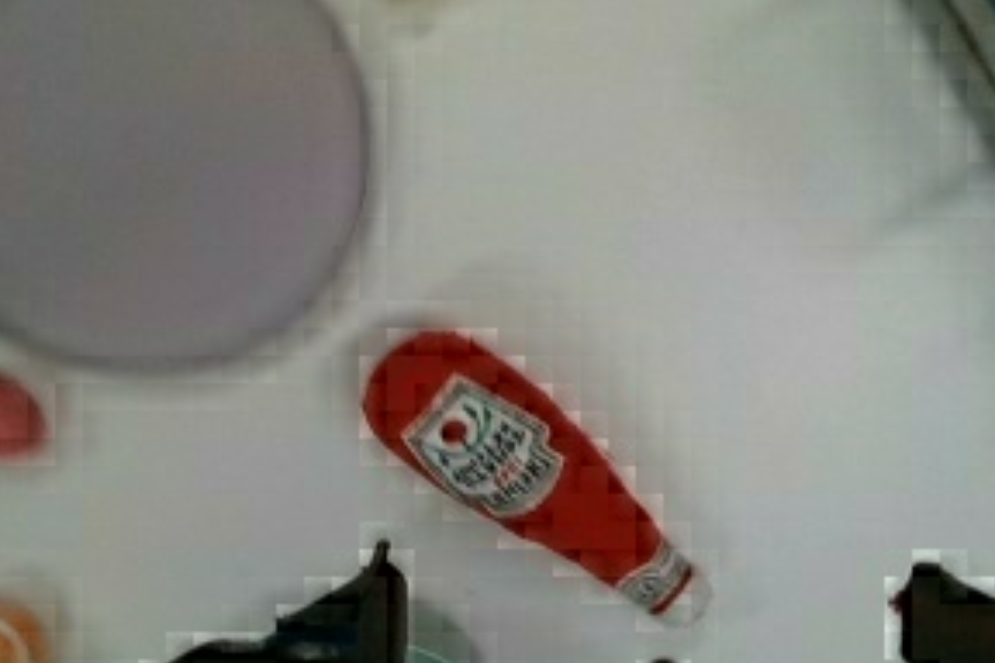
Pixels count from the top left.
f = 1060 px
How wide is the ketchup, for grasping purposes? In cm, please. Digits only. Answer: 5.7
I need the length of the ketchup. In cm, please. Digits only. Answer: 18.8
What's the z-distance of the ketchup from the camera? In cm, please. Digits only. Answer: 51.4
